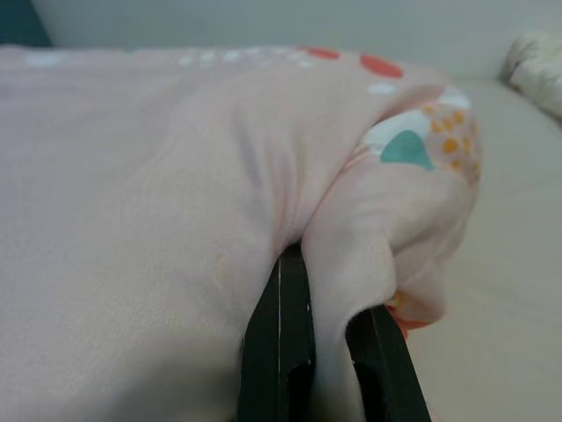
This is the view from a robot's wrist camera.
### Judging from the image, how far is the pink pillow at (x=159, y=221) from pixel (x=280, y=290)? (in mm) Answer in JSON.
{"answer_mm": 34}

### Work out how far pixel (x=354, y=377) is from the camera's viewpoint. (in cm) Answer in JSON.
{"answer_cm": 6.2}

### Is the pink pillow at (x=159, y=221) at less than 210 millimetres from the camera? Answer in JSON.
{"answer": true}

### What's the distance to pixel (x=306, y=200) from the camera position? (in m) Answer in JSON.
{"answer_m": 0.099}

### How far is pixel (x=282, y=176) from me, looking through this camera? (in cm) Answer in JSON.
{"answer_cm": 10.0}

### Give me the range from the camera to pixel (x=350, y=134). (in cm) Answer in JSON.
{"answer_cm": 11.5}

